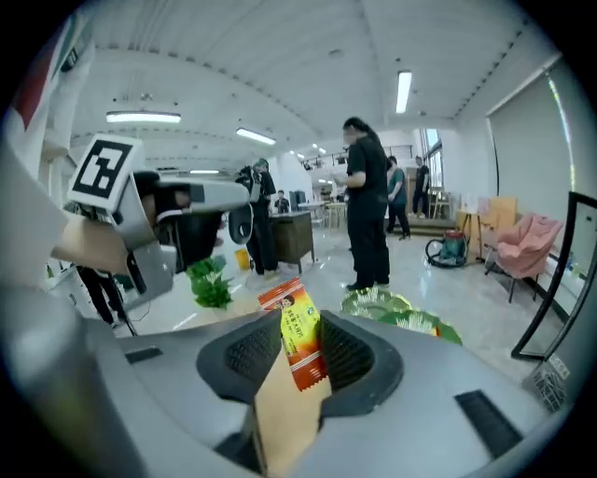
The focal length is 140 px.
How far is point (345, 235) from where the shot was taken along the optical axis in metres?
3.318

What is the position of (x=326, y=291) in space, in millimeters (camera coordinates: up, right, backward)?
(-534, 272, -1406)

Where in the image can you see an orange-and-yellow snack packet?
(298,339)

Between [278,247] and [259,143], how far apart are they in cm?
375.7

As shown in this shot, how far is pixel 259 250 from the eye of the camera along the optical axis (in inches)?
68.28

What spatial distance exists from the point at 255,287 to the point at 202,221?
1.623 m

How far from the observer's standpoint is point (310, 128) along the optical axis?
3082 millimetres

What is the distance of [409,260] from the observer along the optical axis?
1.762m

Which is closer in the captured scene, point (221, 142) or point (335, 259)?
point (335, 259)

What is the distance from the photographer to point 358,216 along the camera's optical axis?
103.4 cm

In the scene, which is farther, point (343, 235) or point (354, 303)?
point (343, 235)

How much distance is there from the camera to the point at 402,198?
8.246ft

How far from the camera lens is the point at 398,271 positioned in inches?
61.42

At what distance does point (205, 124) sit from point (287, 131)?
205.4 cm

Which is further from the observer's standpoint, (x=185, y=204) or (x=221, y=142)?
(x=221, y=142)

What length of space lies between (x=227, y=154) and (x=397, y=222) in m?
5.629

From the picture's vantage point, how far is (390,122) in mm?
2495

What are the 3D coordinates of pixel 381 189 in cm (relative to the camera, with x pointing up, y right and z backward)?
(39.7, 62.6, -96.4)
